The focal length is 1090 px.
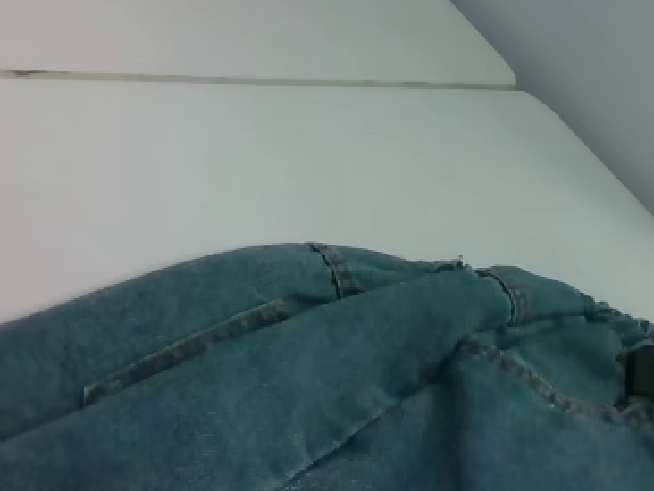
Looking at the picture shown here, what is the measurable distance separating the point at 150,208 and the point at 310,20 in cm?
27.0

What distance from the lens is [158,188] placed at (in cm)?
44.2

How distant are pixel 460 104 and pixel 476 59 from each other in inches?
3.94

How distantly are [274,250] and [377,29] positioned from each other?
32.5 cm

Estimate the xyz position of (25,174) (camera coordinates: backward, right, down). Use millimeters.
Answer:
(-400, -108, -26)

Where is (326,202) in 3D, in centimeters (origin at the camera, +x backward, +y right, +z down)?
(-51.4, 0.0, -2.0)

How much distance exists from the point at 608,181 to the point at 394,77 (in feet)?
0.658

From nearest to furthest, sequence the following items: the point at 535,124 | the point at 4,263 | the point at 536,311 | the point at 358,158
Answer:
the point at 4,263
the point at 536,311
the point at 358,158
the point at 535,124

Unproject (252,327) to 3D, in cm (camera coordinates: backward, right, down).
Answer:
(-39.2, -2.6, 2.9)

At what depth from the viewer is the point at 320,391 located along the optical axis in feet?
1.255

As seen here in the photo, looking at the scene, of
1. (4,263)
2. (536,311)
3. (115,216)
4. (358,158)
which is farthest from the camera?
(358,158)

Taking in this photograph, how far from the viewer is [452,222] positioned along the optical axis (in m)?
0.581

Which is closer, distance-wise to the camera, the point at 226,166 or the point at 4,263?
the point at 4,263

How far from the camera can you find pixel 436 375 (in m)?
0.426

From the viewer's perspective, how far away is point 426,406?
41.3 centimetres

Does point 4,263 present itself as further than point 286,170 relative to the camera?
No

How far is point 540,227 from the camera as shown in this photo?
64.5cm

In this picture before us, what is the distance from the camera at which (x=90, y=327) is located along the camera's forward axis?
1.149 ft

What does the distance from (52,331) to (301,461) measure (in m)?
0.089

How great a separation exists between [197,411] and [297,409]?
1.68 inches

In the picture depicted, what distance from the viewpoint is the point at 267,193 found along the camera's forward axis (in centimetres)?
48.8

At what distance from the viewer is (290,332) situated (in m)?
0.392

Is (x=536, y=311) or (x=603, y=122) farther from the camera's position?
(x=603, y=122)
